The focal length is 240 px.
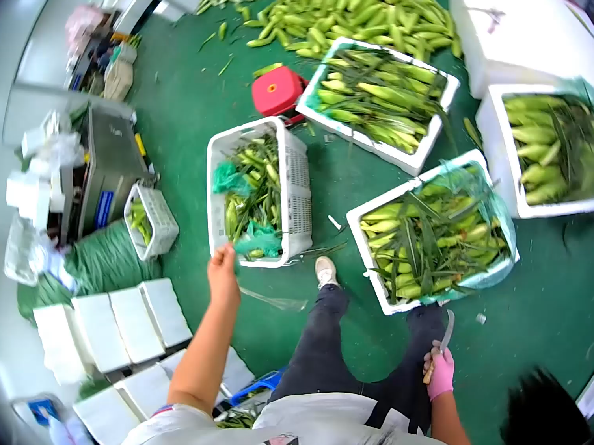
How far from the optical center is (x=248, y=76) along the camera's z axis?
1.557 meters

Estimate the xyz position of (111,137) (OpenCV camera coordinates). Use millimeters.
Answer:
(-1926, -861, 1844)

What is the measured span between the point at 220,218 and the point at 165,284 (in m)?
1.223

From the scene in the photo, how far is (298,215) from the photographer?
3.771 feet

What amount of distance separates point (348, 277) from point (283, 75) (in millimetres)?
1140

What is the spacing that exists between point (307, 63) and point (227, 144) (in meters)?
0.774

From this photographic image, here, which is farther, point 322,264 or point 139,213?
point 139,213

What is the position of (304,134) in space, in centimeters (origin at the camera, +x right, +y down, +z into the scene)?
(4.2, -52.0, 136.3)

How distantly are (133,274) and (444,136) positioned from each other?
8.660ft

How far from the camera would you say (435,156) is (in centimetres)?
107.7

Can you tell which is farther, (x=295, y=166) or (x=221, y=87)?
(x=221, y=87)

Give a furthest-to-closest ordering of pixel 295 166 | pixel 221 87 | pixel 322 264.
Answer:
pixel 221 87
pixel 322 264
pixel 295 166

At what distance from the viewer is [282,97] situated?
1.102m

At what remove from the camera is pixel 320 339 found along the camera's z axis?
64.0 centimetres

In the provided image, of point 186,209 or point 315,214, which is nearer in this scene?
point 315,214

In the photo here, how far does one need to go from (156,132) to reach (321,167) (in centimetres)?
196.9

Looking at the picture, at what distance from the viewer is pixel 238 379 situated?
56.93 inches

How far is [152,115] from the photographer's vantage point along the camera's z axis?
2.250m

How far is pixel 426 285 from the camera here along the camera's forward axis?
754 mm

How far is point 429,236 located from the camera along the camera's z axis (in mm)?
755

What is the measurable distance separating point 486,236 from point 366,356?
3.129ft

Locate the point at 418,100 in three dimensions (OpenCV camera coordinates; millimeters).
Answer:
(470, -469, 766)

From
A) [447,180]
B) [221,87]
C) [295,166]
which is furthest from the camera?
[221,87]
